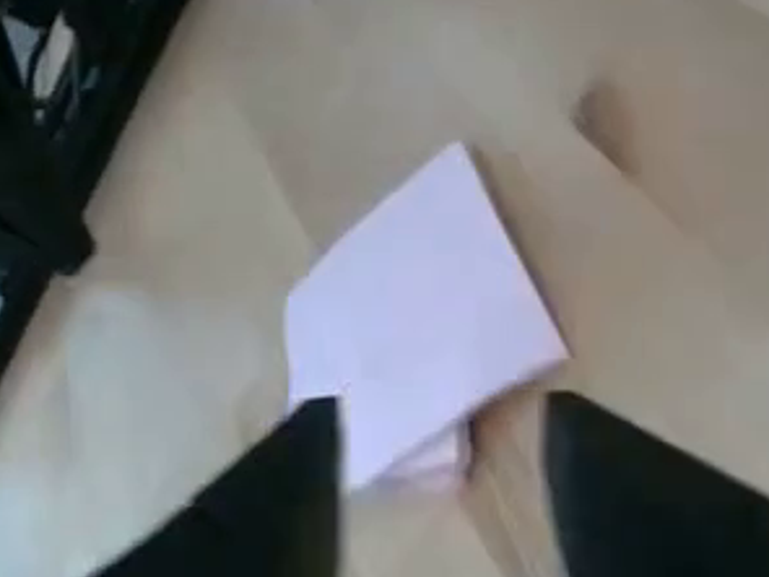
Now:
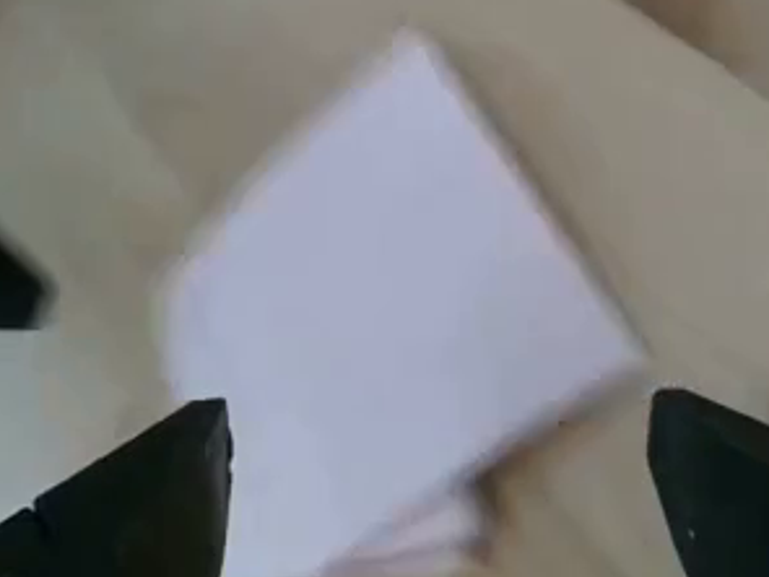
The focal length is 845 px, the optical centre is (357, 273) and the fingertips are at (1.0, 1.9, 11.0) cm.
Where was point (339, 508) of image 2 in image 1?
[383, 443]
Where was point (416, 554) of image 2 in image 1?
[429, 474]
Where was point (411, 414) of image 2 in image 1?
[430, 382]
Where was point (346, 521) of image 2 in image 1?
[385, 448]
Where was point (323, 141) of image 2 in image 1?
[394, 207]
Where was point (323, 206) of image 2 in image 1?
[390, 250]
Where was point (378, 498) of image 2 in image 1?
[404, 435]
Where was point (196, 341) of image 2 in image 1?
[303, 334]
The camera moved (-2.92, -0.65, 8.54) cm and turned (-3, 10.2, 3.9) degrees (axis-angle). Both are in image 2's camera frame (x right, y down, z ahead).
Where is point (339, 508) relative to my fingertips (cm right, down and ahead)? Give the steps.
In image 1: (383, 443)
Lens distortion: small
Without the rotation = (383, 443) rotated by (3, -10.2, -3.9) degrees = (242, 402)
Disparity in y = 402 - 508 = -106 px
Pixels from centre = 402 - 273 = 129 px
Depth = (focal length · move down - pixels from centre · move ahead) / disparity = (845 · (-0.65) - 129 · 8.54) / (-106) = (-549.25 - 1101.66) / (-106) = -1650.91 / (-106) = 15.6 cm
Right of the camera = (x - centre x) · depth / focal length = (339 - 357) · 15.6 / 845 = -0.3 cm
Down from the camera = (y - centre y) · depth / focal length = (508 - 273) · 15.6 / 845 = 4.3 cm
From the fingertips = (right, down, depth) - fingertips = (-0.3, 4.3, 15.6) - (1.0, 1.9, 11.0) = (-1.3, 2.4, 4.6) cm
Is that point where the fingertips would close? no
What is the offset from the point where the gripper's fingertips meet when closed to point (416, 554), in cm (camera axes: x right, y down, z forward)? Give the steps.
In image 1: (429, 474)
Lens distortion: small
Without the rotation = (429, 474) rotated by (3, -10.2, -3.9) degrees = (290, 427)
Disparity in y = 427 - 554 = -127 px
Pixels from centre = 427 - 273 = 154 px
Depth = (focal length · move down - pixels from centre · move ahead) / disparity = (845 · (-0.65) - 154 · 8.54) / (-127) = (-549.25 - 1315.16) / (-127) = -1864.41 / (-127) = 14.7 cm
Right of the camera = (x - centre x) · depth / focal length = (416 - 357) · 14.7 / 845 = 1.0 cm
Down from the camera = (y - centre y) · depth / focal length = (554 - 273) · 14.7 / 845 = 4.9 cm
From the fingertips = (right, down, depth) - fingertips = (1.0, 4.9, 14.7) - (1.0, 1.9, 11.0) = (0.0, 3.0, 3.7) cm
Is that point where the fingertips would close? no
